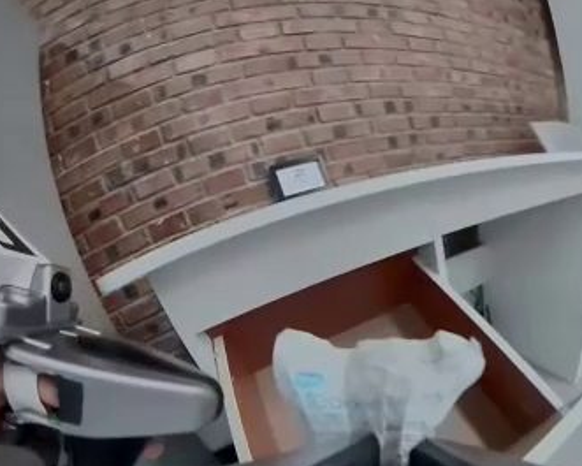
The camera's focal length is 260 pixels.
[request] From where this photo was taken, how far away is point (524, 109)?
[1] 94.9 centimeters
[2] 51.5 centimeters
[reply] [1]
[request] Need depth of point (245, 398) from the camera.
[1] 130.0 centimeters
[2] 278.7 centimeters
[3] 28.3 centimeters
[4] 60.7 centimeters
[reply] [3]
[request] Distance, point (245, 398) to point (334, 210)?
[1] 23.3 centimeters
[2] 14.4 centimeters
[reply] [1]
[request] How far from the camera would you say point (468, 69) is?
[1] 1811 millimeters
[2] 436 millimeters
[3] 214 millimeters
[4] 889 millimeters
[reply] [4]
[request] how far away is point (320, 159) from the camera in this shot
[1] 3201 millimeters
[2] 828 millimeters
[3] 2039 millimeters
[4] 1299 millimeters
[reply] [2]
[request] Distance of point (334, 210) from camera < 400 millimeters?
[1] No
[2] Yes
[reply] [2]
